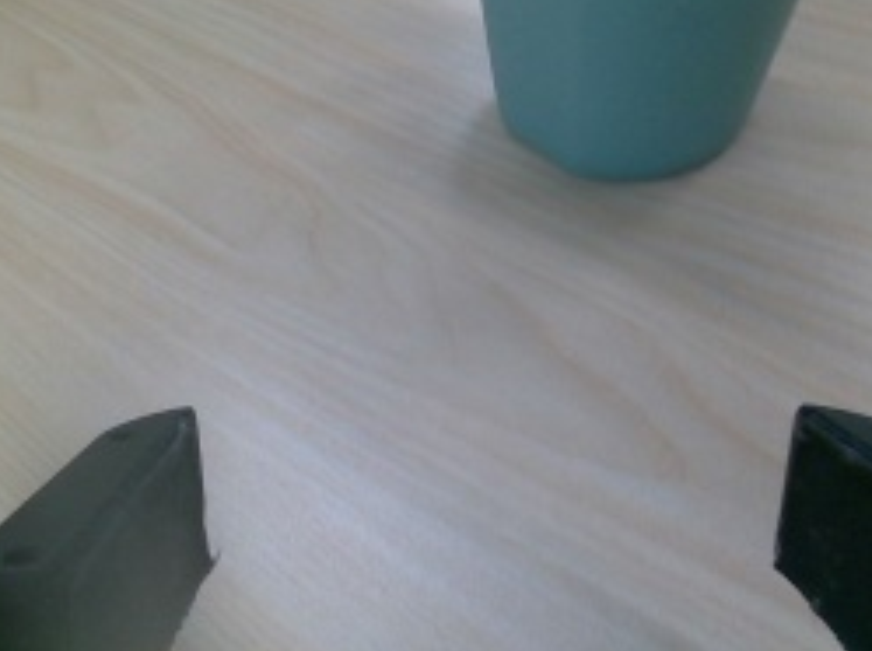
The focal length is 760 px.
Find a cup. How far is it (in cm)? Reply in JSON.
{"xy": [628, 61], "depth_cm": 17.3}
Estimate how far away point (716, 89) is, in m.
0.18
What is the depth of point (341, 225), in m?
0.21
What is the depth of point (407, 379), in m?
0.18
